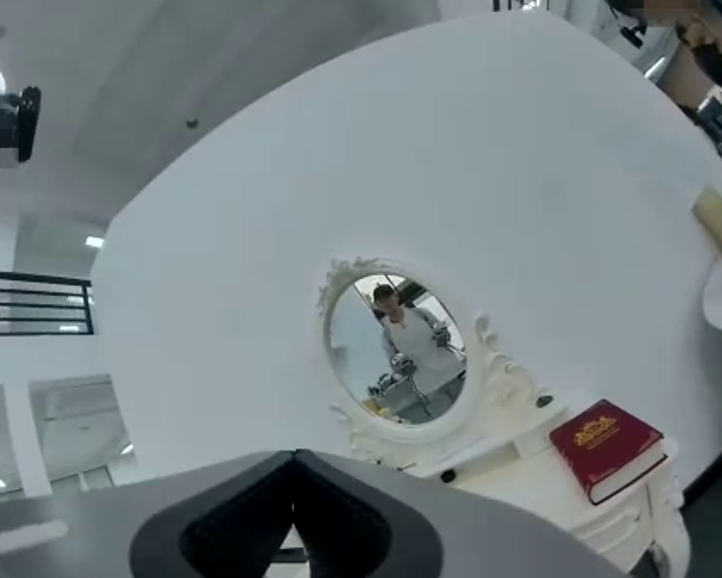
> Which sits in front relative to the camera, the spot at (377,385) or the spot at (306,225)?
the spot at (377,385)
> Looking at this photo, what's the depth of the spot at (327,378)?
928 millimetres
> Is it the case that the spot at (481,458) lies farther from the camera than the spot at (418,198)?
nope
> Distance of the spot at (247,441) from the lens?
987 millimetres
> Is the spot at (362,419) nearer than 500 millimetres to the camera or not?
nope
